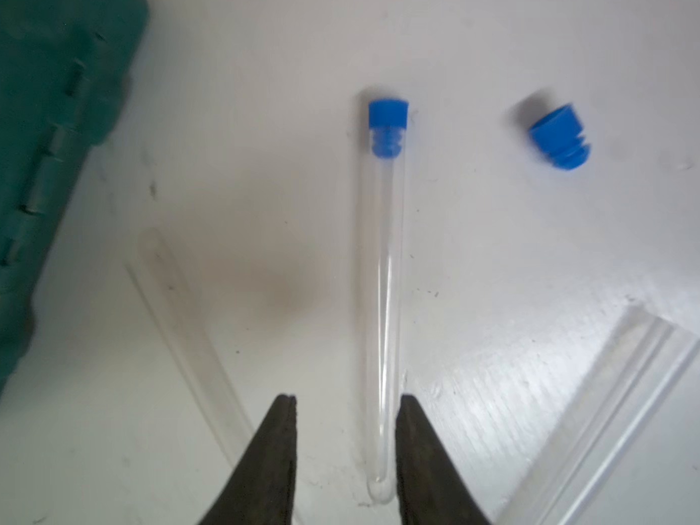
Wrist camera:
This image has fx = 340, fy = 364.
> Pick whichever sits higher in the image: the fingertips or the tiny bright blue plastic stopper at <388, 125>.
the tiny bright blue plastic stopper at <388, 125>
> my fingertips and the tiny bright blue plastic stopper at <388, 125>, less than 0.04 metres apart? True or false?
false
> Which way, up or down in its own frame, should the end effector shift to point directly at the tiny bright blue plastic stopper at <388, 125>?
up
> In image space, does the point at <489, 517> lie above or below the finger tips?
below
